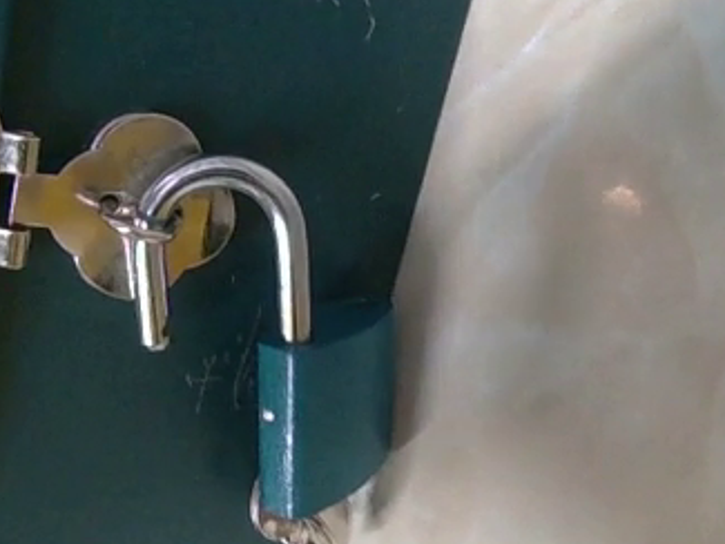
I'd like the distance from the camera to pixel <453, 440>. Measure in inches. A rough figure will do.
5
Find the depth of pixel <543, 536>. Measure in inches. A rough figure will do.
4
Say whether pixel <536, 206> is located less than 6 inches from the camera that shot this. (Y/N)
Y
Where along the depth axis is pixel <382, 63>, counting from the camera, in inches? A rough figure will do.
5
